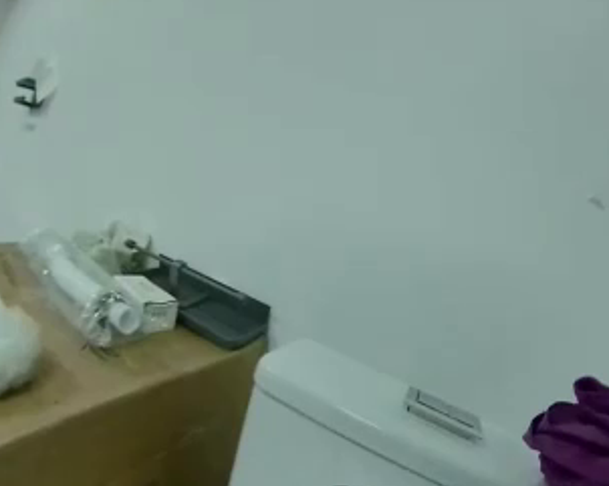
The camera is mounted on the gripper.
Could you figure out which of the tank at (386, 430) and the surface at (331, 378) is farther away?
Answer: surface at (331, 378)
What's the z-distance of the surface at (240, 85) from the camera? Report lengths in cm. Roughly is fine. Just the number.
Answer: 61
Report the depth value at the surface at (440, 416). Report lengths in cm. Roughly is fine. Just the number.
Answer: 25
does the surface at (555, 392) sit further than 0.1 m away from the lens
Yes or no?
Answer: yes
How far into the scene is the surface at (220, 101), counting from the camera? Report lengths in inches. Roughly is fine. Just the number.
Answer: 25
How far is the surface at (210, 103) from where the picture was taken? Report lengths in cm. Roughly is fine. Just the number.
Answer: 64
